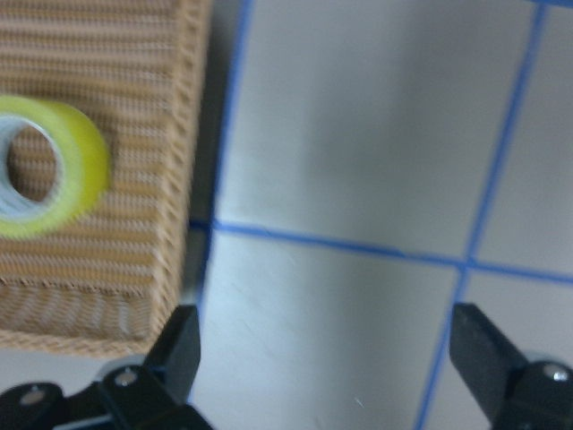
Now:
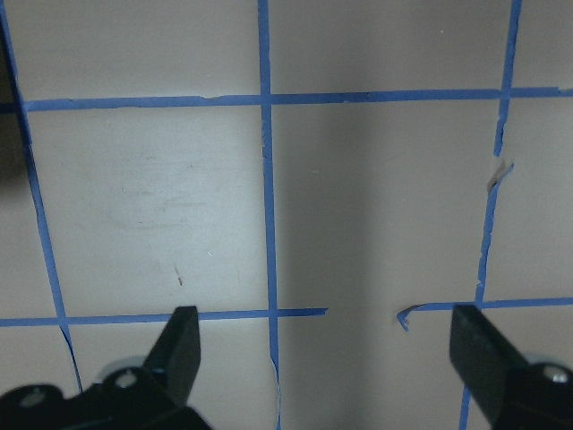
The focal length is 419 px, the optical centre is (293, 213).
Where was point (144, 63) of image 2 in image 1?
[350, 206]
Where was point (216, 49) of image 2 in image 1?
[427, 206]
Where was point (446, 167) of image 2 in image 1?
out of view
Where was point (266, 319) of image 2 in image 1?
out of view
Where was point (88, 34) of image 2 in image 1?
[301, 169]
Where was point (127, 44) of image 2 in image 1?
[338, 185]
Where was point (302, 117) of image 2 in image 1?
[496, 286]
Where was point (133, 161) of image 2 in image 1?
[309, 297]
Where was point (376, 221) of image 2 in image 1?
hidden
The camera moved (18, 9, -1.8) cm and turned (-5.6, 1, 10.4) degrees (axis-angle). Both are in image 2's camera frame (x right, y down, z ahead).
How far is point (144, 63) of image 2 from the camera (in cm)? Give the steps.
Same point in image 1: (350, 206)
Lens distortion: small
With the camera's turn undone = (350, 206) rotated by (5.6, -1, -10.4) degrees = (337, 156)
Disparity in x = 337 - 144 = 193 px
Pixels from centre = 337 - 293 = 44 px
Depth = (focal length * move right - pixels from centre * move ahead) / disparity = (419 * 18 - 44 * (-1.8)) / 193 = (7542 - (-79.2)) / 193 = 7621.2 / 193 = 39.5 cm
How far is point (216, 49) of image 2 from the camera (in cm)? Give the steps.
Same point in image 1: (427, 206)
Lens distortion: small
With the camera's turn undone = (427, 206) rotated by (5.6, -1, -10.4) degrees = (413, 142)
Disparity in x = 413 - 216 = 197 px
Pixels from centre = 413 - 293 = 120 px
Depth = (focal length * move right - pixels from centre * move ahead) / disparity = (419 * 18 - 120 * (-1.8)) / 197 = (7542 - (-216)) / 197 = 7758 / 197 = 39.4 cm
